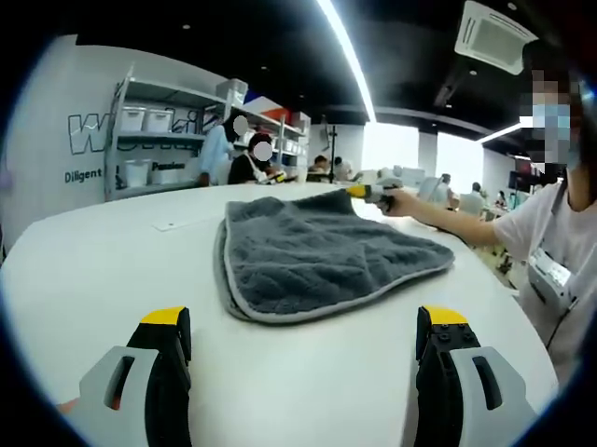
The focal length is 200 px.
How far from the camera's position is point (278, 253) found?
0.211 m

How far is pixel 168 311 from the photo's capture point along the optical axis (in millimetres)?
86

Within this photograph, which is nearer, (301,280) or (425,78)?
(301,280)

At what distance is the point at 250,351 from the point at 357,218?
0.380 m

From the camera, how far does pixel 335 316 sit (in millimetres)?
150

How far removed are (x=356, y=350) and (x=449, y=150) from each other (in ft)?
21.426

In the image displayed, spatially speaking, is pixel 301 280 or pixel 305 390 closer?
pixel 305 390

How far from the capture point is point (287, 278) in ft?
0.524

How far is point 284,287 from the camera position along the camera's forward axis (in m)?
0.155

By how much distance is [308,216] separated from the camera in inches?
15.68

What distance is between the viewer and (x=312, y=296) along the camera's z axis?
156mm

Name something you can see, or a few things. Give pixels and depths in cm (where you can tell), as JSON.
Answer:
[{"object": "grey towel", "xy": [326, 256], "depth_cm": 20.8}, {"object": "white round table", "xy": [103, 270]}]

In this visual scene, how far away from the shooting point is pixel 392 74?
265.3 cm

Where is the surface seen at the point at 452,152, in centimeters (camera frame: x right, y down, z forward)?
(450.6, -214.6, 436.7)

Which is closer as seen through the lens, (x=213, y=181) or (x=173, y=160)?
(x=213, y=181)

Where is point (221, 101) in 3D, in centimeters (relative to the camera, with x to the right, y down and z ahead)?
(-109.8, -166.1, 216.2)

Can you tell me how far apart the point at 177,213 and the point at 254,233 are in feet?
1.026

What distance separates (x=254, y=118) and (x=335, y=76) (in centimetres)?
184.1
